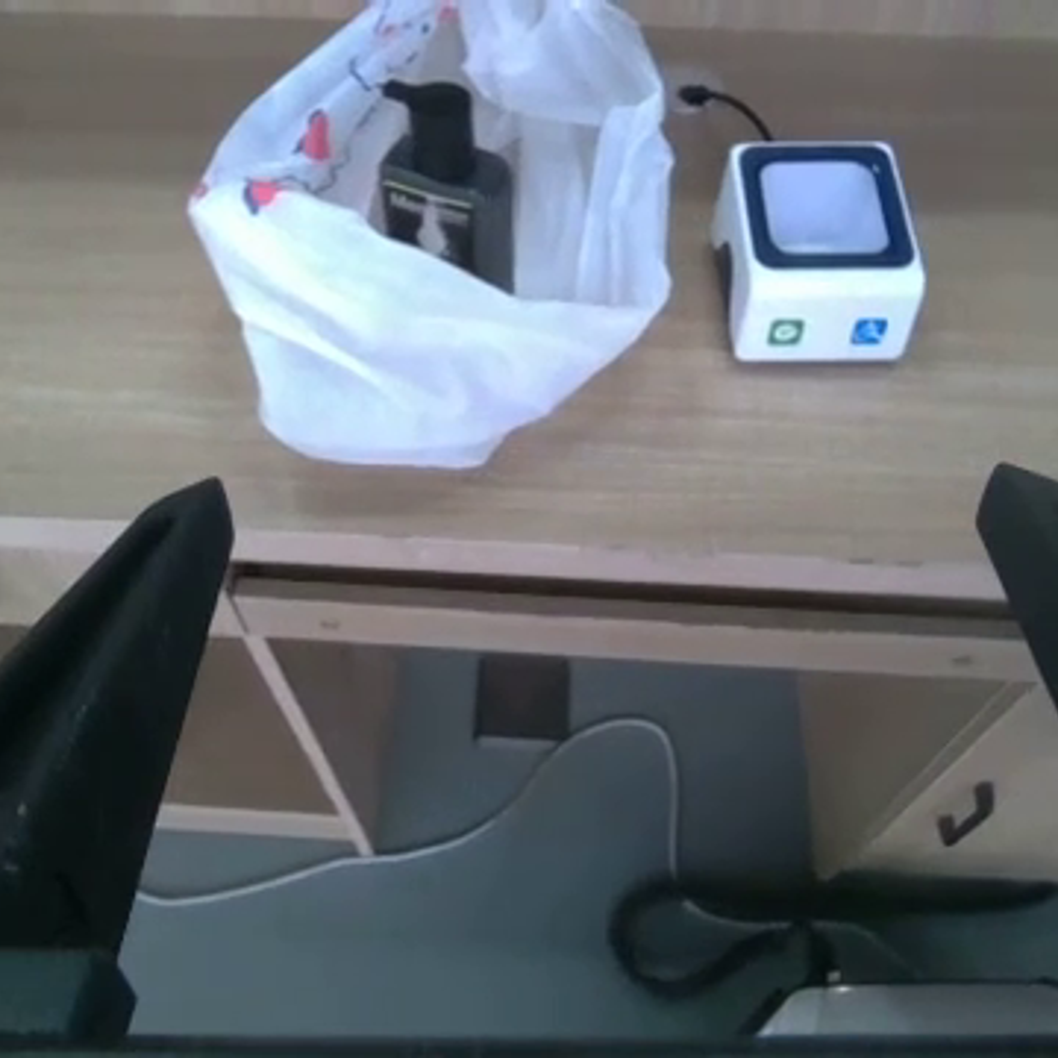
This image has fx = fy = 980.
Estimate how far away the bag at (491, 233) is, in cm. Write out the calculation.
Actual span ≈ 23.9 cm
Endpoints: (198, 233), (665, 233)
Span in pixels = 665 − 198 = 467 px
Distance = focal length × actual span / span in pixels = 980 × 23.9 / 467 = 50.2 cm
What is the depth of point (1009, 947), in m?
1.041
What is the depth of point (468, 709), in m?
1.206
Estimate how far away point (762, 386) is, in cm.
53.7
